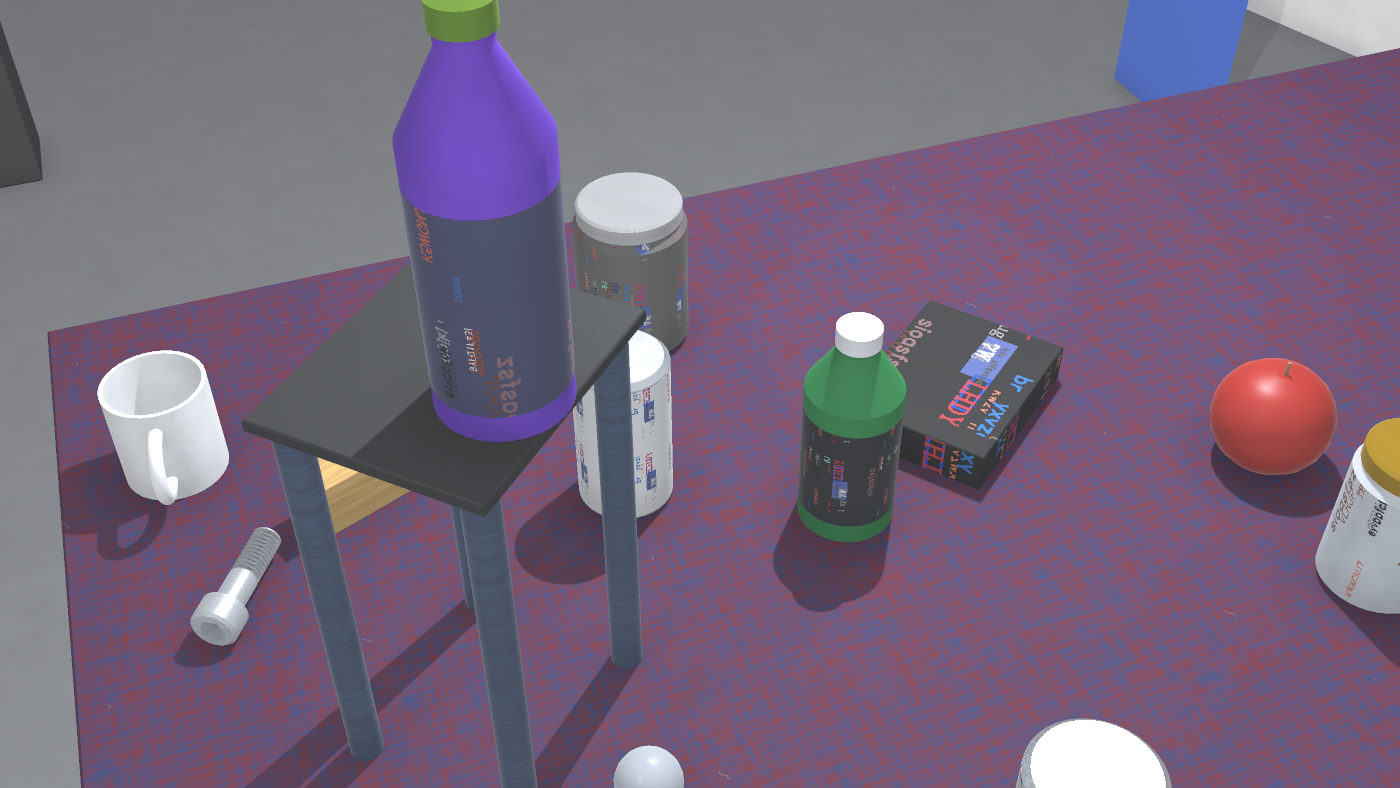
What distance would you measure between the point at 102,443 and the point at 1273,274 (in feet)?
3.07

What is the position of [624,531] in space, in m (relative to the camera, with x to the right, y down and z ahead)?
(-0.043, 0.079, 0.863)

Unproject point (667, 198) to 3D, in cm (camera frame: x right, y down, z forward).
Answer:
(-2.4, -14.5, 111.9)

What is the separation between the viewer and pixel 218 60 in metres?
3.03

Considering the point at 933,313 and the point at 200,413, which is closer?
the point at 200,413

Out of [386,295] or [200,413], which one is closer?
[386,295]

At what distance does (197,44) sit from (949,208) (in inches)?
87.29

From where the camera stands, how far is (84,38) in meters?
3.10

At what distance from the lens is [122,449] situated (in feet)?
3.39

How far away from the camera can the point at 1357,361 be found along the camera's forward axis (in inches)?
45.97

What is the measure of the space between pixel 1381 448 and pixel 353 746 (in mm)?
646

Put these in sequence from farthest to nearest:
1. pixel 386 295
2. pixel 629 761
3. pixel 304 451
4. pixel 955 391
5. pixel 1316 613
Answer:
pixel 955 391 → pixel 1316 613 → pixel 629 761 → pixel 386 295 → pixel 304 451

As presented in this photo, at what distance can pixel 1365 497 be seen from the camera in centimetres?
92.9

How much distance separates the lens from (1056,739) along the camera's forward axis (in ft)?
2.52

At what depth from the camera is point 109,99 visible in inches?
114.64

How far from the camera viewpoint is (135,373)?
1060 mm

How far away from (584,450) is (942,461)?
0.835 feet

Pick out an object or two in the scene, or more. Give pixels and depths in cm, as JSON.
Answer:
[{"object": "jar", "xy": [635, 249], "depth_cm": 109.8}, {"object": "box", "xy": [967, 390], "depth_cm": 109.5}]
